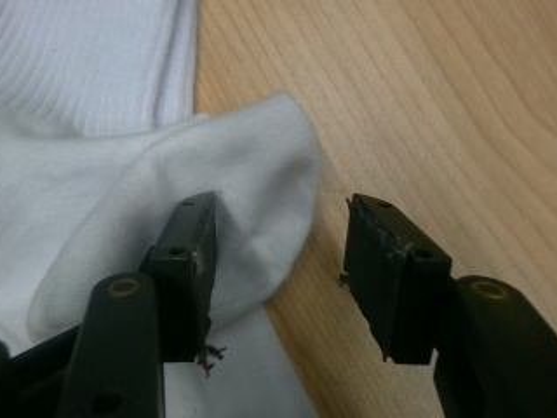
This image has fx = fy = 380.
Q1. Measure the straight-line distance from pixel x=30, y=63 to pixel x=517, y=302.
A: 10.3 cm B: 15.1 cm
A1. B

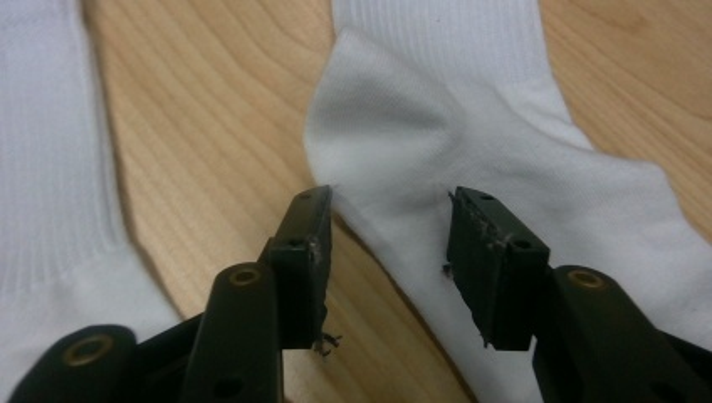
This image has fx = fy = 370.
Q2. Measure the straight-line distance from pixel x=135, y=140 to pixel x=455, y=239.
A: 43.8 cm B: 10.5 cm C: 21.4 cm
A2. B

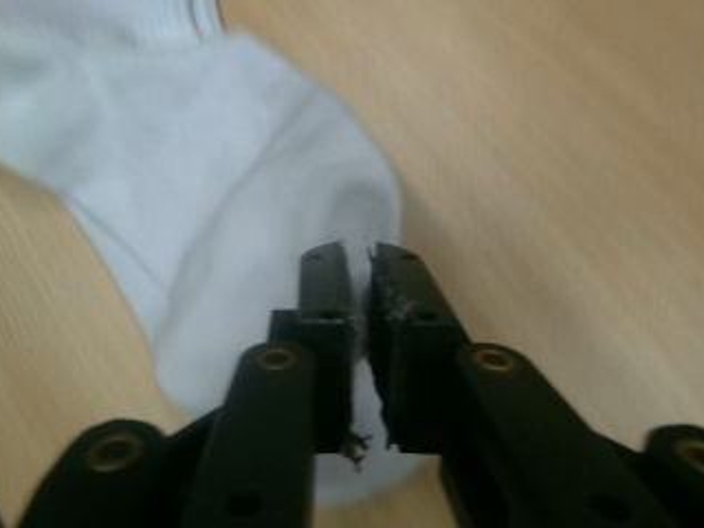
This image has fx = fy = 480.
Q3. Measure the straight-line distance from pixel x=498, y=192 to pixel x=421, y=265.
A: 8.1 cm B: 13.4 cm
A3. A

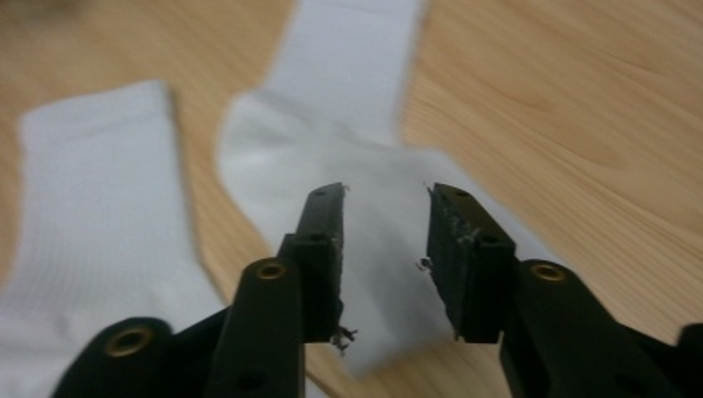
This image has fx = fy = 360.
Q4. Measure the straight-line distance from pixel x=350, y=380 to pixel x=496, y=269.
A: 13.3 cm B: 3.9 cm C: 8.9 cm D: 5.9 cm
A4. C

